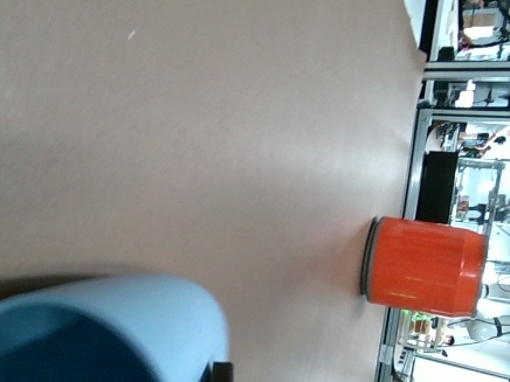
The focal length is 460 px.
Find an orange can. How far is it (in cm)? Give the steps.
Position in the image: (425, 266)
Edges: (364, 257), (481, 276)
Apparent span = √((481 - 364)² + (276 - 257)²) = 119 px
Real span ≈ 19.7 cm
Distance from the camera = focal length · real span / apparent span = 460 · 19.7 / 119 = 76.2 cm
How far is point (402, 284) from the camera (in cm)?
81.6
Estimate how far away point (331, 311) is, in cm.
69.6
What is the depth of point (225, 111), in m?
0.30
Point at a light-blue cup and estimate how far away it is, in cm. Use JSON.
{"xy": [89, 351], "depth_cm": 19.2}
